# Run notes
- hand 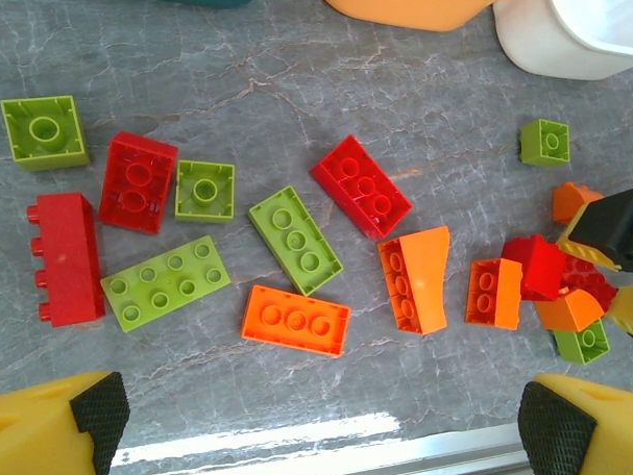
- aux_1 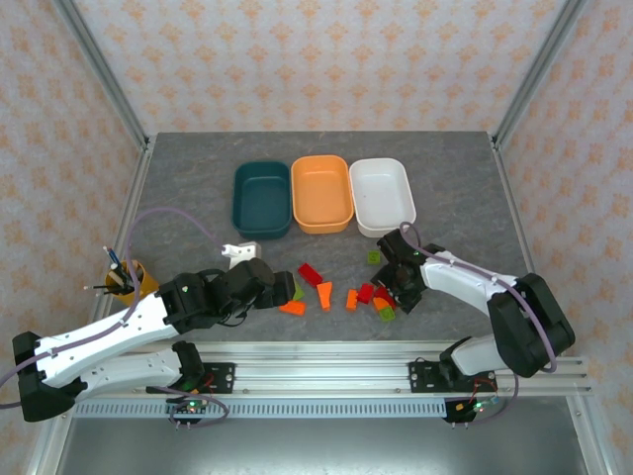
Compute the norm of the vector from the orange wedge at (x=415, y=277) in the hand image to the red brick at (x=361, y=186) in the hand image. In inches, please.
2.7 in
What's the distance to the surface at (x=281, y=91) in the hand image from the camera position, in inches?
11.0 in
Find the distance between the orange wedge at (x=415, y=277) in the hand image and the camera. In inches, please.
10.2 in
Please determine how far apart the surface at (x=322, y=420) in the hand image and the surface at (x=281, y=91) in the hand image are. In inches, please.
8.6 in
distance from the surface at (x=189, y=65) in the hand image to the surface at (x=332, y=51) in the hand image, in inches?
4.0 in
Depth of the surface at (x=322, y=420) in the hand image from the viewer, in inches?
10.2 in
